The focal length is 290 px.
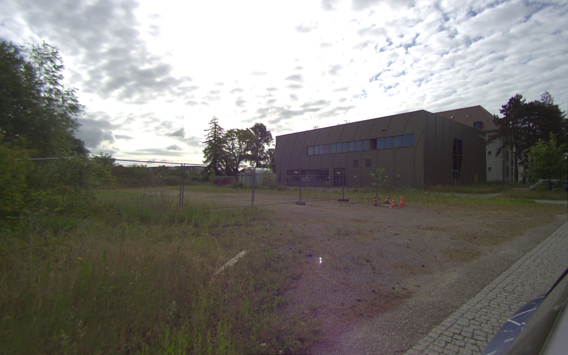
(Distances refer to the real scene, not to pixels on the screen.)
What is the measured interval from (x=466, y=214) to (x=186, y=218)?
10991 mm

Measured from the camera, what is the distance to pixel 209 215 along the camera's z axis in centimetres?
974

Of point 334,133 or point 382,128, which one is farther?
point 334,133

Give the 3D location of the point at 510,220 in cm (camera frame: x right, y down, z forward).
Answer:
(806, 158, 1027)

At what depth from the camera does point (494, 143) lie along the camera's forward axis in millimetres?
64604

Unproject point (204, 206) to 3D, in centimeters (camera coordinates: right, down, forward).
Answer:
(-324, 134, 1257)

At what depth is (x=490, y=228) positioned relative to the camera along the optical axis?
8.75 m

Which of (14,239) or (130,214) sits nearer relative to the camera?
(14,239)

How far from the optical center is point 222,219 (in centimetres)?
866

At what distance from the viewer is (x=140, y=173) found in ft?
206

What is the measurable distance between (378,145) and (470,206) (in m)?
31.3

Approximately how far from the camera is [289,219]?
1047 centimetres

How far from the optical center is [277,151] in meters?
59.7

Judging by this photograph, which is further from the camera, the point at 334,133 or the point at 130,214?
the point at 334,133

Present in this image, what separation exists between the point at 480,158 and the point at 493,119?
71.0ft

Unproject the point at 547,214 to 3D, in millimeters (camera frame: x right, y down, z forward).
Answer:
(11167, 1607, 12287)

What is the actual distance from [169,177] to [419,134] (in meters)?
55.9

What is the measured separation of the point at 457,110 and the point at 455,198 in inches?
2692

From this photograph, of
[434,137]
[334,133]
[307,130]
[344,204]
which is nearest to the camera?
[344,204]

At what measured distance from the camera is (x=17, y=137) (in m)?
9.85

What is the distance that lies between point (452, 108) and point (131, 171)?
267 feet

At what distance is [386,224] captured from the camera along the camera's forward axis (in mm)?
9276

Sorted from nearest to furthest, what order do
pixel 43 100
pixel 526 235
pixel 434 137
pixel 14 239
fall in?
pixel 14 239, pixel 526 235, pixel 43 100, pixel 434 137
